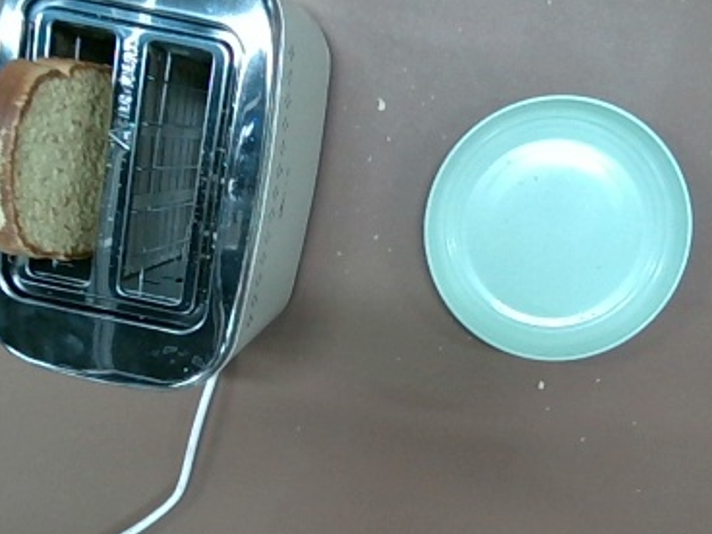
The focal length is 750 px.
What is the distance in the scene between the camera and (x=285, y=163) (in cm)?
45.7

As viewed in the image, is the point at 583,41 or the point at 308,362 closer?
the point at 583,41

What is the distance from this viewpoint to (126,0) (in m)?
0.400

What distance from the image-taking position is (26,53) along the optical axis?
0.413m

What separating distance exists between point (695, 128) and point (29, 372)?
0.566 m

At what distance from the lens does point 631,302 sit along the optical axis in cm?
55.8

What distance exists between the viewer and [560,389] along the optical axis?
591 mm

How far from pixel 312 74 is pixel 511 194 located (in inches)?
6.86

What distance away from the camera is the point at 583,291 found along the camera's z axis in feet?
1.863

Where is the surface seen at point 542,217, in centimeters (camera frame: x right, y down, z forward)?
(14.3, -3.7, 56.5)

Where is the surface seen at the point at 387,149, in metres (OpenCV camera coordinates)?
(0.025, -0.089, 0.578)

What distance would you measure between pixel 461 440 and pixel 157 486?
262 mm

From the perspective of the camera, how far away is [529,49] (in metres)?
0.555

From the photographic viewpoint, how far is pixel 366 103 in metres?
0.575

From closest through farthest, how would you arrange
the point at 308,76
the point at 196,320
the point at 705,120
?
1. the point at 196,320
2. the point at 308,76
3. the point at 705,120

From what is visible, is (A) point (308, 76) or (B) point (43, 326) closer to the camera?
(B) point (43, 326)

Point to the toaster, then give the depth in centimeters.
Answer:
(283,88), 42.0 centimeters

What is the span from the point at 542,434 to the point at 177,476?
1.015ft
